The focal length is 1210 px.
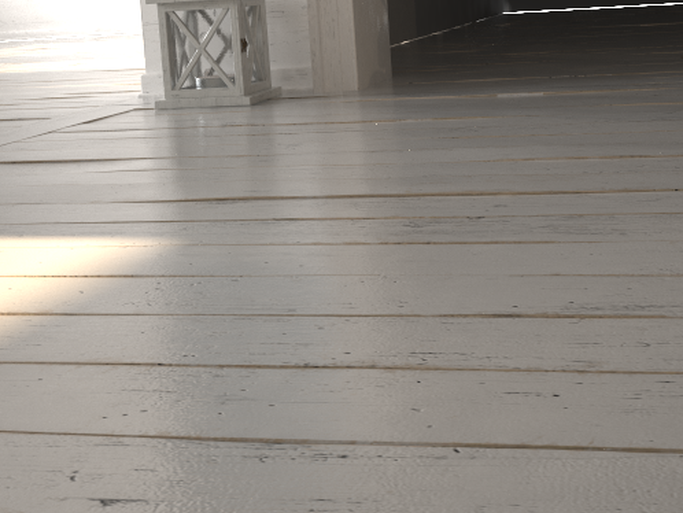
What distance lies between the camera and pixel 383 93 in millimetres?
3408

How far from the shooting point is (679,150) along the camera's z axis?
2.04 meters

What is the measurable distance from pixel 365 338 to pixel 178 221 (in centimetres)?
69

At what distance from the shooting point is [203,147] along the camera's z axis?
8.35ft

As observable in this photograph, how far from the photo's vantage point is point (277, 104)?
3.32 metres

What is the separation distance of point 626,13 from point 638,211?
21.4ft

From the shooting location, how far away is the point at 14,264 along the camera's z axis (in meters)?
1.55

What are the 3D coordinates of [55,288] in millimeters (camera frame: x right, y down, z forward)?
(-324, 35, 1411)

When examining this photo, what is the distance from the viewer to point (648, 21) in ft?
21.5

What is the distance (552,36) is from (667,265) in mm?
4556

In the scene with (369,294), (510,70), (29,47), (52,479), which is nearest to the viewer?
(52,479)

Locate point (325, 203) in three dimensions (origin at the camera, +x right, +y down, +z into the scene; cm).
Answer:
(-2, -8, 181)

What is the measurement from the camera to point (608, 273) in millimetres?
1289

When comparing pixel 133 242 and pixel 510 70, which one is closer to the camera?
pixel 133 242

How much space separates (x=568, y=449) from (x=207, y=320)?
1.59 ft

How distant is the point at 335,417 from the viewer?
0.94 metres

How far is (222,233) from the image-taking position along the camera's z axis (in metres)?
1.65

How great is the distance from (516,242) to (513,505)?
73 cm

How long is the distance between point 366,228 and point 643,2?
7978 millimetres

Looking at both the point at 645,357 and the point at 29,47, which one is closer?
the point at 645,357

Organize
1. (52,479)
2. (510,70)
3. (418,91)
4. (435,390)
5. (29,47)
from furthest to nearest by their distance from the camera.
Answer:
1. (29,47)
2. (510,70)
3. (418,91)
4. (435,390)
5. (52,479)

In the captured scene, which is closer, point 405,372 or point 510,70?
point 405,372

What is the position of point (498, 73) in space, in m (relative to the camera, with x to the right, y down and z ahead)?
(0.51, -0.59, 3.86)
